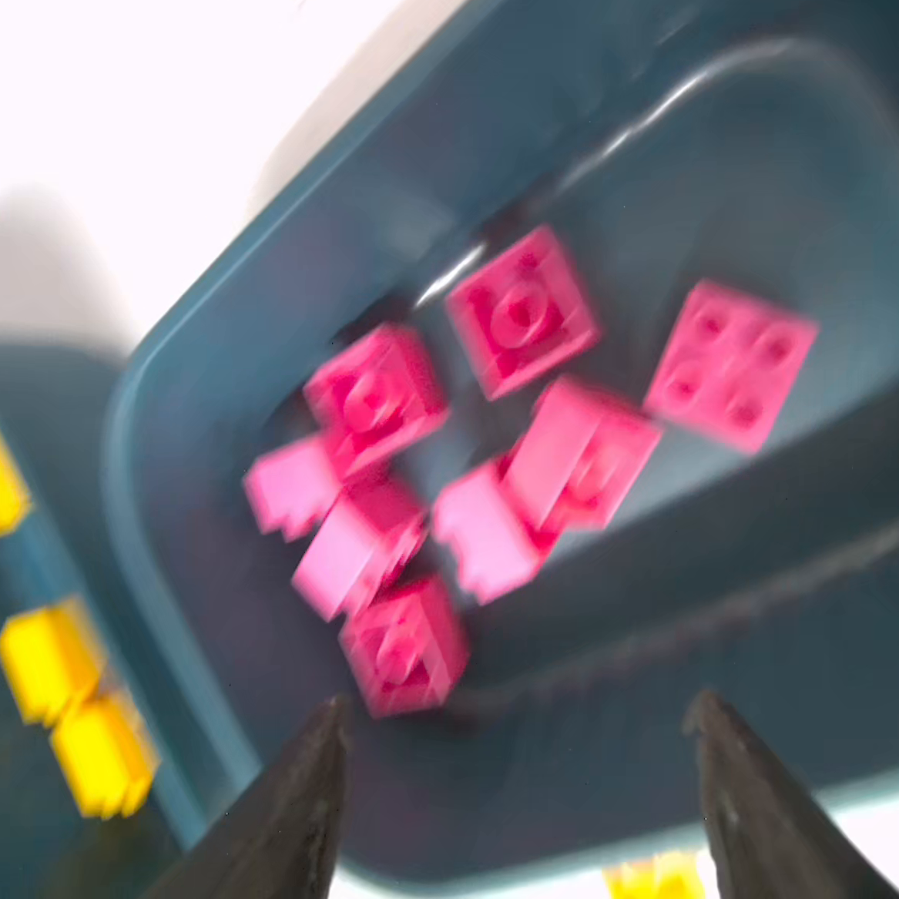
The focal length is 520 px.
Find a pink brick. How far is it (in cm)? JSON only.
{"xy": [740, 345], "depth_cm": 13.5}
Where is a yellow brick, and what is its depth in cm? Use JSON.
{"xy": [52, 659], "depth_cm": 23.2}
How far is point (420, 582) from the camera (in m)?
0.193
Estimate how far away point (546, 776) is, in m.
0.151
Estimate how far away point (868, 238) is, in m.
0.138
